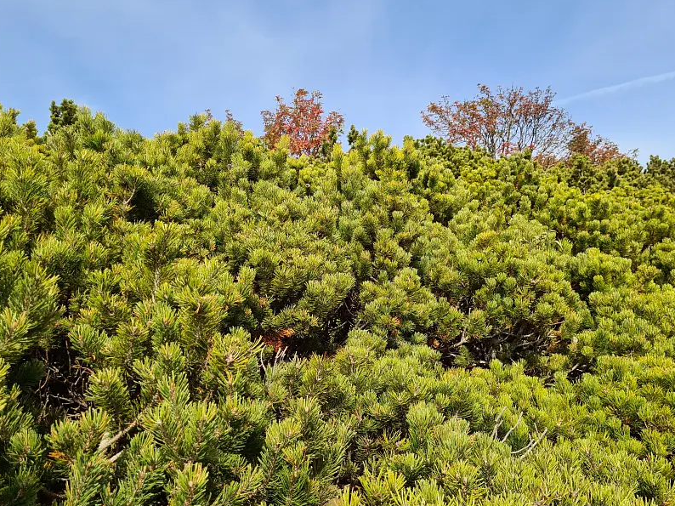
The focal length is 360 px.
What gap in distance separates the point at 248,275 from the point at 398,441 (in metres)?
1.42

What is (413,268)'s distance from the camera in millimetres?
3579

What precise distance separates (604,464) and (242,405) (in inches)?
82.1

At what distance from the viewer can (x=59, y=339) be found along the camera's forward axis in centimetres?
194

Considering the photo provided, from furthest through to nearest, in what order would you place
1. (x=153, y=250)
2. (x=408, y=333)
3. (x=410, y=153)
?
(x=410, y=153) → (x=408, y=333) → (x=153, y=250)

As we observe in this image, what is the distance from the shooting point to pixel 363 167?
4.41 m

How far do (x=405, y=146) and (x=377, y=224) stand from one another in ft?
4.54

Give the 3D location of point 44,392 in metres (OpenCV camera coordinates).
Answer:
(-1.67, 0.79, 2.13)

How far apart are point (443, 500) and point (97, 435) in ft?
4.34

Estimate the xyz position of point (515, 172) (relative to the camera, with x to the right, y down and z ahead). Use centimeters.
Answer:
(271, -124, 543)

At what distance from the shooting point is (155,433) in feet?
4.56

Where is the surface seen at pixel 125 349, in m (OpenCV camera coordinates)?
(-0.95, 0.43, 1.65)

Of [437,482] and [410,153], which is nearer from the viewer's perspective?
[437,482]

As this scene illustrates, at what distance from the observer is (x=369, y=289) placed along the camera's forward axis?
3.29 m

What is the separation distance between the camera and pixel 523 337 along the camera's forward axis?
359cm

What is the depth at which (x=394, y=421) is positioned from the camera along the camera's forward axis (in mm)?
2318

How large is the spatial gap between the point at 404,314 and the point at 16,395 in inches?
99.2

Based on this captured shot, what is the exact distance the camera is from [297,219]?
141 inches

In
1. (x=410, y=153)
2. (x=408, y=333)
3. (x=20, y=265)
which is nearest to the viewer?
(x=20, y=265)

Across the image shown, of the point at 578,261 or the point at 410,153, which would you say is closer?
the point at 578,261

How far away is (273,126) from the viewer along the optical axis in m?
20.3

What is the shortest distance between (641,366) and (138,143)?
479 centimetres

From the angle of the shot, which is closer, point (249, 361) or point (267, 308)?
point (249, 361)
